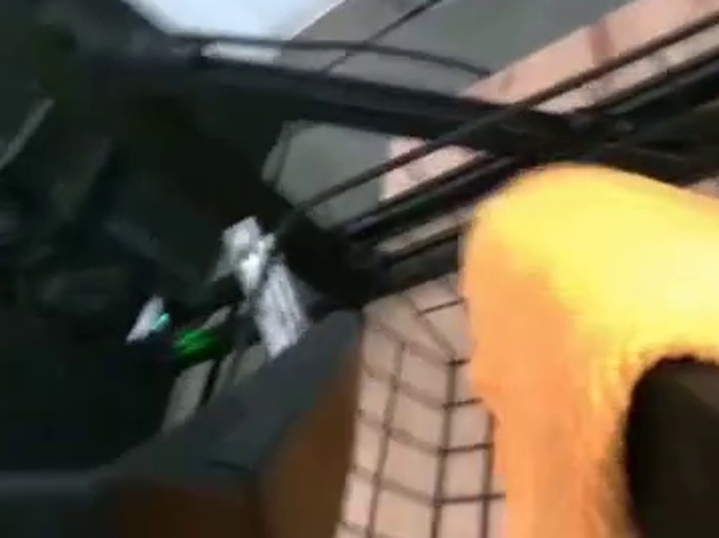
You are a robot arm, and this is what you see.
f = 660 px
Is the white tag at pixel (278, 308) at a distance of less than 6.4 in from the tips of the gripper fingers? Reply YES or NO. NO.
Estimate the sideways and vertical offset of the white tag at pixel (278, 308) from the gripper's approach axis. Left by 3.9 in / down by 5.2 in.
